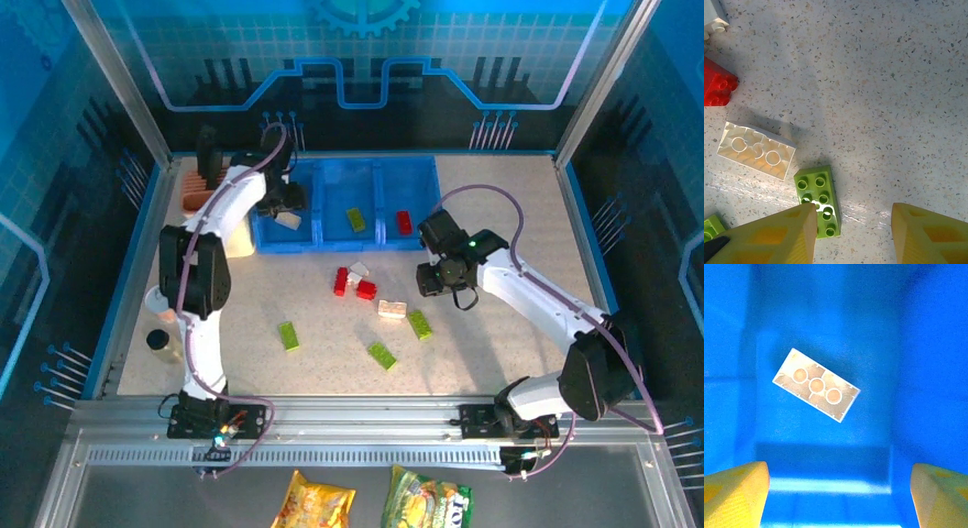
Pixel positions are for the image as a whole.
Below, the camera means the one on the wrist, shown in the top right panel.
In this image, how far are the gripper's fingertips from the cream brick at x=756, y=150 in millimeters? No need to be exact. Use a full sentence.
The gap between the jaw tips and the cream brick at x=756, y=150 is about 127 mm.
